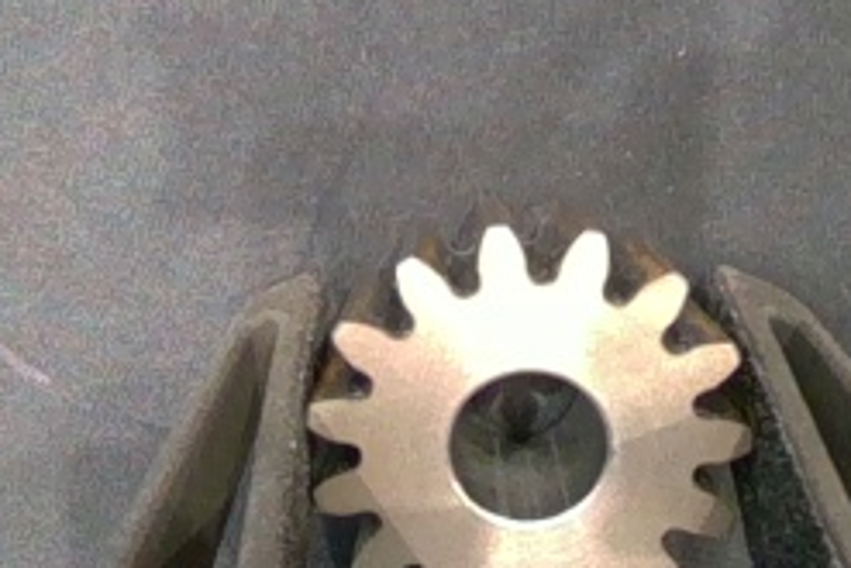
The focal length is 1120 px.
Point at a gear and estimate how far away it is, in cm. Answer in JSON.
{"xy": [525, 428], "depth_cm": 12.1}
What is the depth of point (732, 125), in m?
0.122
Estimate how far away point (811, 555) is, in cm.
8.8
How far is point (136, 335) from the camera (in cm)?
13.2
